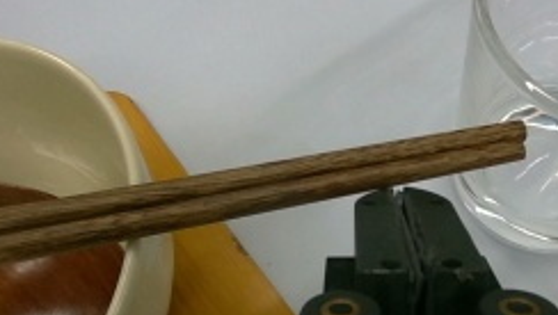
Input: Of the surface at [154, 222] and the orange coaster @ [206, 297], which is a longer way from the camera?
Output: The orange coaster @ [206, 297]
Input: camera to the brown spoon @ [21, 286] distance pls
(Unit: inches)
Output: 5.8 inches
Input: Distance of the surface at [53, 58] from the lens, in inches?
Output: 5.5 inches
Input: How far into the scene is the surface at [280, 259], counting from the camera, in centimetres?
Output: 17.4 centimetres
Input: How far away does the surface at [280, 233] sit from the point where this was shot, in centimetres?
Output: 17.8 centimetres
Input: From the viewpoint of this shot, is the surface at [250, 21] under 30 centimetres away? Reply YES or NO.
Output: YES
